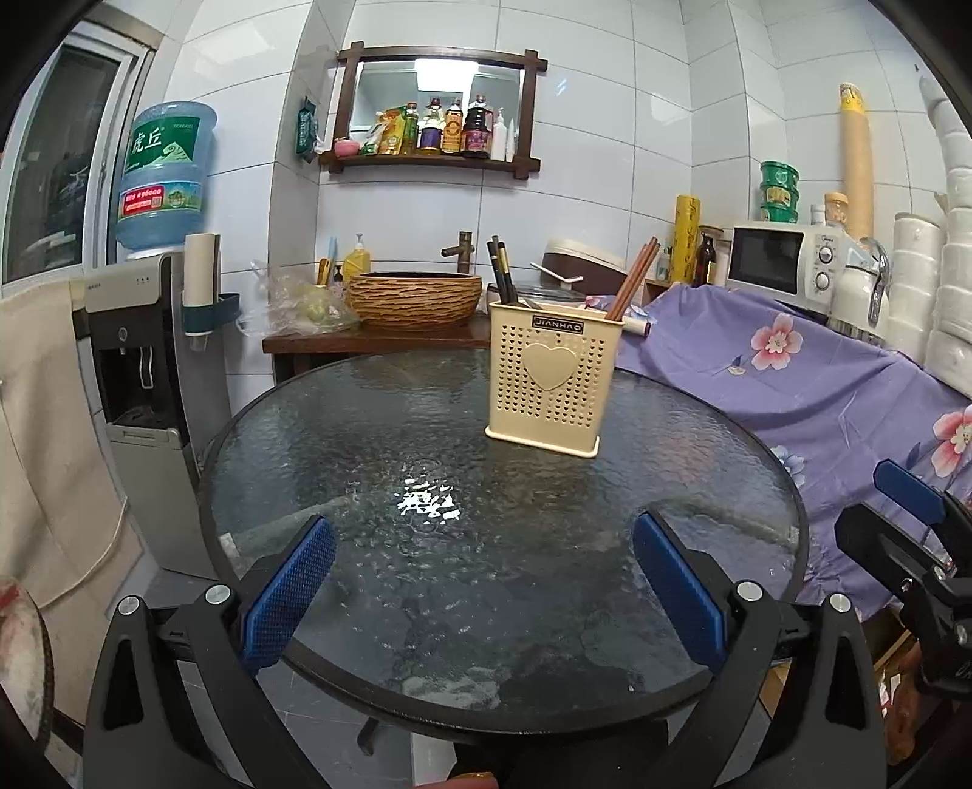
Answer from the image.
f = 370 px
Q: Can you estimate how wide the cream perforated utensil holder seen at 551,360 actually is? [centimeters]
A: about 13.1 centimeters
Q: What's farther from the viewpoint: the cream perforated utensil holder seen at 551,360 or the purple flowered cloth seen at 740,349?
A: the purple flowered cloth
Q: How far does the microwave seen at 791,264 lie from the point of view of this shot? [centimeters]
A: about 72.5 centimeters
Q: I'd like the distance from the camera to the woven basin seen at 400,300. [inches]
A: about 34.9 inches
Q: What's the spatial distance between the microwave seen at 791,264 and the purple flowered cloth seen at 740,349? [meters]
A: about 0.316 meters
